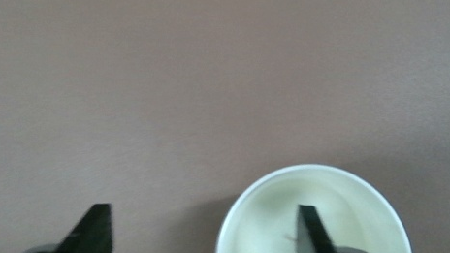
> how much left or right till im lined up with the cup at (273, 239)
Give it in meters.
0.037m to the right, roughly.
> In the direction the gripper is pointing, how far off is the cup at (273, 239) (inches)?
The cup at (273, 239) is 2.1in ahead.
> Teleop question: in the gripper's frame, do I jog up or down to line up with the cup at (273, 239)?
Move the gripper down.
